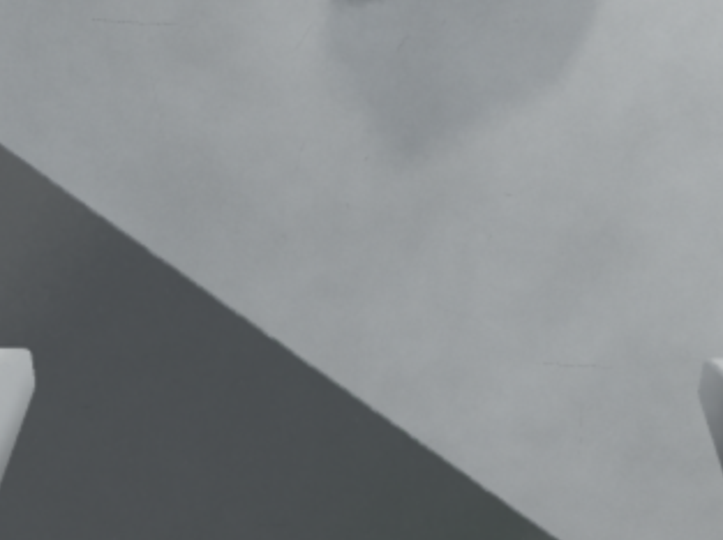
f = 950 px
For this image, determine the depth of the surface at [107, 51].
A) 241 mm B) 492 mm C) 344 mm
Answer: A
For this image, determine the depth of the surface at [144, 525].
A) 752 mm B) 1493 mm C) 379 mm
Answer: B
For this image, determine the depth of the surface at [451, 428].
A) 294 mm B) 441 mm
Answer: A
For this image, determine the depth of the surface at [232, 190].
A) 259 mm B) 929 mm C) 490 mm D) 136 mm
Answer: A
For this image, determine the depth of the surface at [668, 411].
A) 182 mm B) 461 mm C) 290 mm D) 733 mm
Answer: C
